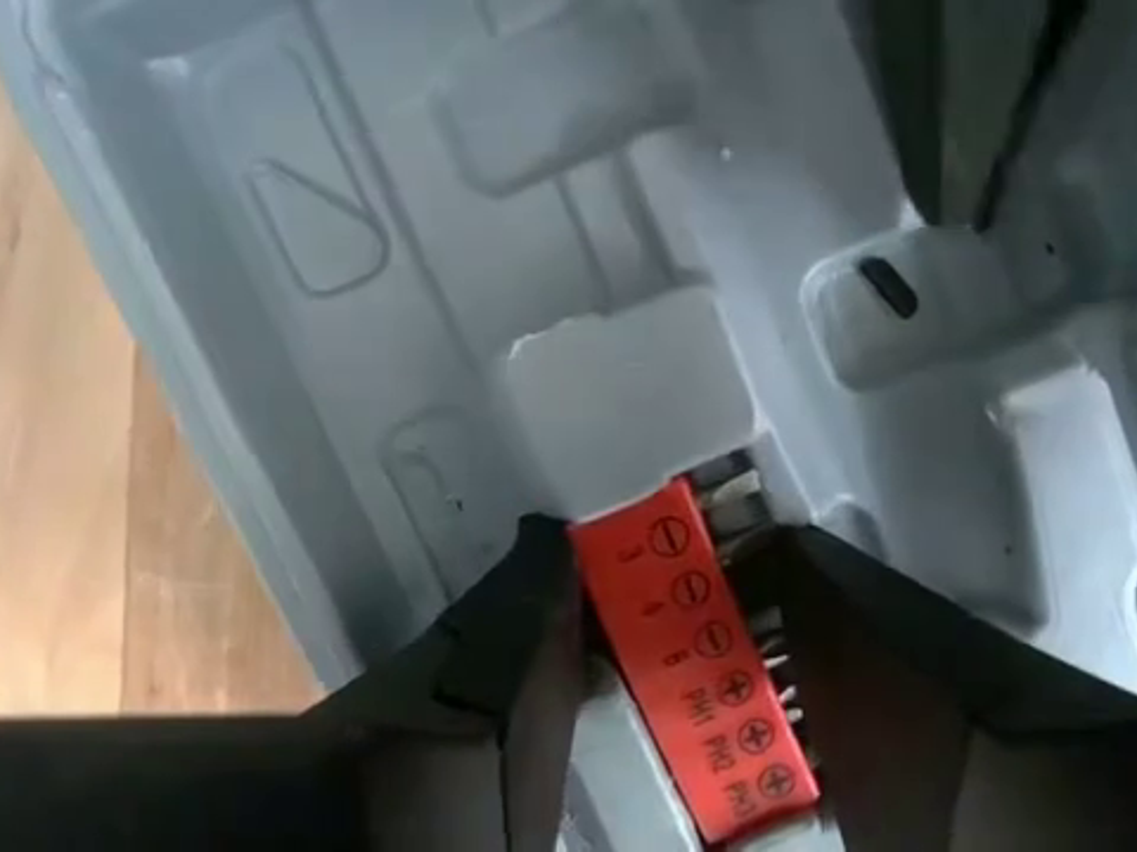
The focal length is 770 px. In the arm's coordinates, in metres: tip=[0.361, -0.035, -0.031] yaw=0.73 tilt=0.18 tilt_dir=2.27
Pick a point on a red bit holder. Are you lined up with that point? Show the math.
Red bit holder: at (688, 640)
Spot straight below the gripper: (690, 558)
Offset right in the picture ≈ -0.001 m
Offset up in the picture ≈ -0.007 m
Picture right, in the arm's axes = (cos(yaw), sin(yaw)) = (cos(0.73), sin(0.73)) = (0.745, 0.667)
Picture up, in the arm's axes = (-sin(yaw), cos(yaw)) = (-0.667, 0.745)
Move = offset right × picture right + offset up × picture up = -0.001 × (0.745, 0.667) + (-0.007) × (-0.667, 0.745) = (0.004, -0.006) m
Target = tip + move = (0.361, -0.035) + (0.004, -0.006) = (0.365, -0.041) m
Distance to move = √(0.004² + (-0.006)²) = 0.007 m
Lined up (within 0.02 m)? 0.007 < 0.02, so yes
